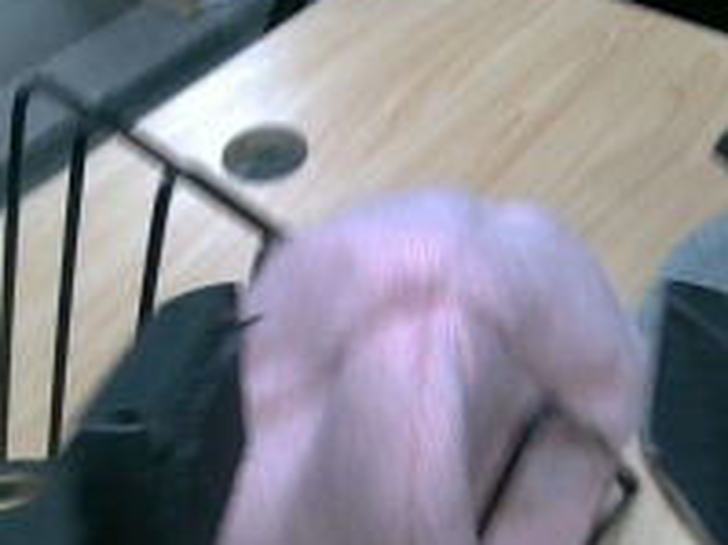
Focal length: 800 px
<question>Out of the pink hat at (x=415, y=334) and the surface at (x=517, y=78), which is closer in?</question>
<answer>pink hat at (x=415, y=334)</answer>
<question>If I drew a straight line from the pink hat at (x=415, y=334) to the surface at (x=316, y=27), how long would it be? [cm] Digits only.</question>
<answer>45.0</answer>
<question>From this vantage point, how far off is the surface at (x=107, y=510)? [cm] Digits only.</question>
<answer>7.1</answer>
